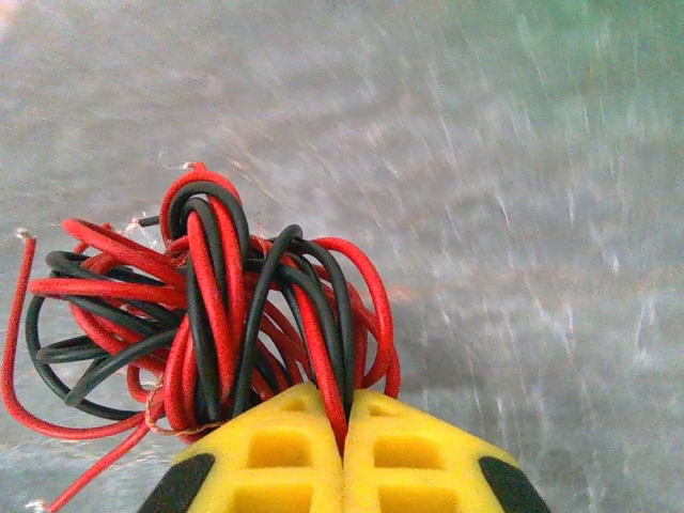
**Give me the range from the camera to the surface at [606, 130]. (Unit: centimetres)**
Approx. 16.3 cm

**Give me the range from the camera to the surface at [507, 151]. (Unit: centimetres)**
Approx. 17.7 cm

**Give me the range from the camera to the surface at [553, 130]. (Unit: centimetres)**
Approx. 17.2 cm

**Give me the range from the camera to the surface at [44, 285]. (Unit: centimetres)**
Approx. 9.1 cm

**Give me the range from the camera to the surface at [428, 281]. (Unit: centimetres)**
Approx. 17.3 cm

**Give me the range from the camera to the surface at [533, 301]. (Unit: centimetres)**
Approx. 15.4 cm

